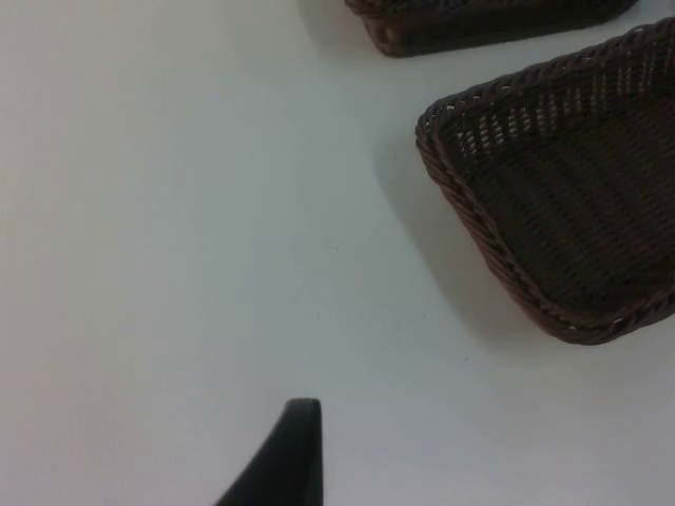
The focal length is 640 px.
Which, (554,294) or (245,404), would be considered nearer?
(245,404)

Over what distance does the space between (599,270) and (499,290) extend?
68 millimetres

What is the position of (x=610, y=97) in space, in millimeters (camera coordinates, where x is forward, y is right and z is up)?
(498, 205, 128)

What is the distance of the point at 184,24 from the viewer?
0.56 meters

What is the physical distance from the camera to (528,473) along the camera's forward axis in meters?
0.39

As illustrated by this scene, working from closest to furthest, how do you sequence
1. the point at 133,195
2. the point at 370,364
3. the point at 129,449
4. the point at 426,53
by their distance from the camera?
the point at 129,449, the point at 370,364, the point at 133,195, the point at 426,53

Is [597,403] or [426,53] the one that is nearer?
[597,403]

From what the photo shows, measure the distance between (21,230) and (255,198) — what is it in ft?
0.54

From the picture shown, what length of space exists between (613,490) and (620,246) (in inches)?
6.46

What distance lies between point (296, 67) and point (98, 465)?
341 millimetres

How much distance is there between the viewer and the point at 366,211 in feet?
1.56

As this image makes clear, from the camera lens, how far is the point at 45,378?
409 mm

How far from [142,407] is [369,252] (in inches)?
7.18

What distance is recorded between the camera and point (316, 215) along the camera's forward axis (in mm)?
474

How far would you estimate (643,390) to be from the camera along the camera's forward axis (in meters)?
0.42

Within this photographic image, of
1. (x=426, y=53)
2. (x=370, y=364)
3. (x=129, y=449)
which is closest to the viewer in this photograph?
(x=129, y=449)

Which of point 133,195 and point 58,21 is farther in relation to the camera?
point 58,21

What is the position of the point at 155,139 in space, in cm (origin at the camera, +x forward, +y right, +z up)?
(50.3, -14.4, 9.7)

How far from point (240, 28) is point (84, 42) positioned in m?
0.13

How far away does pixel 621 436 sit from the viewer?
15.86 inches

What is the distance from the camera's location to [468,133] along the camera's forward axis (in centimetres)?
46.2

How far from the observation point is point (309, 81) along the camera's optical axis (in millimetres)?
536

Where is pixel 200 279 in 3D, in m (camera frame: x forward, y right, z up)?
(0.446, -0.097, -0.011)
